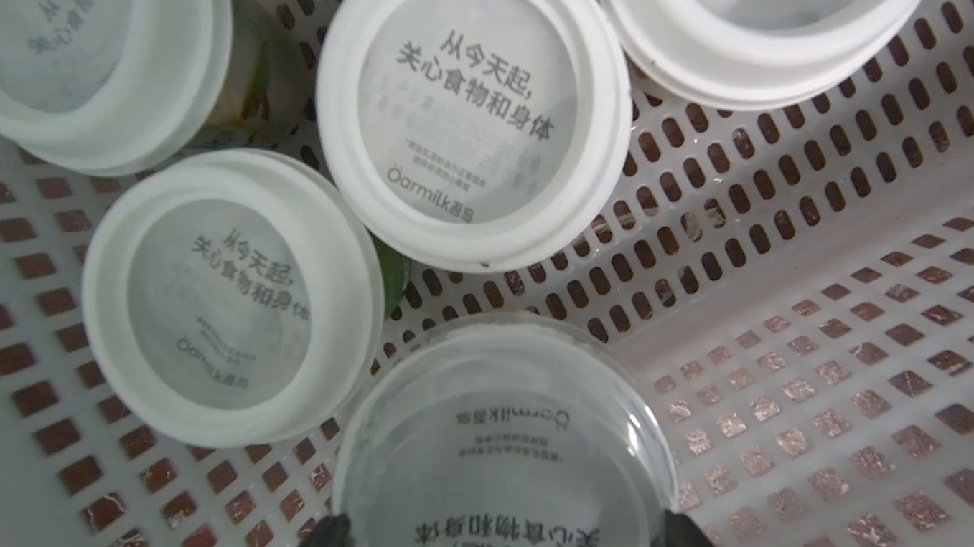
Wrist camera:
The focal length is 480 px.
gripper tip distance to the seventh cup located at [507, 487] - 1.4 cm.
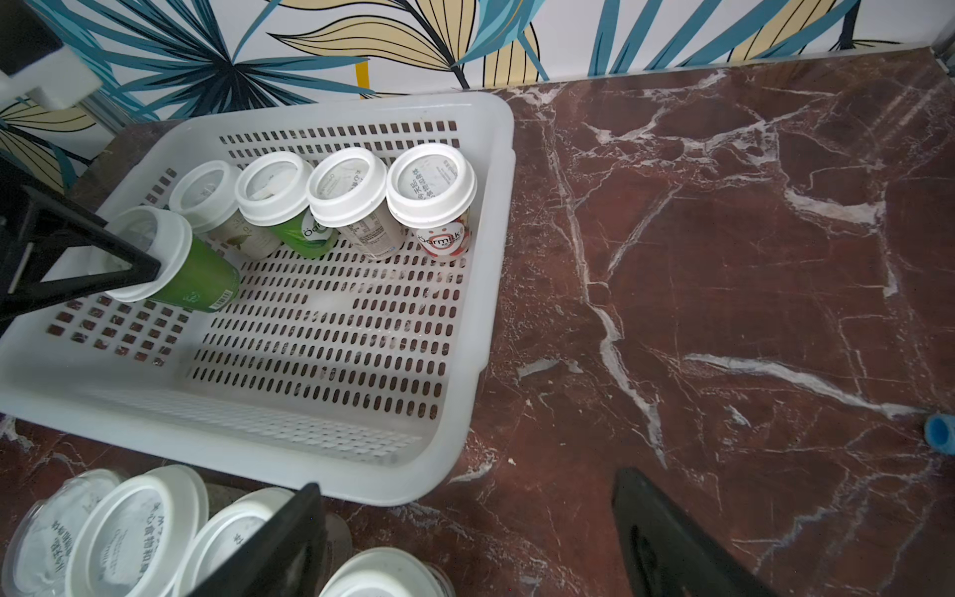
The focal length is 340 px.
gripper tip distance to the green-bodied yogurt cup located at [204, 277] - 29.7 cm.
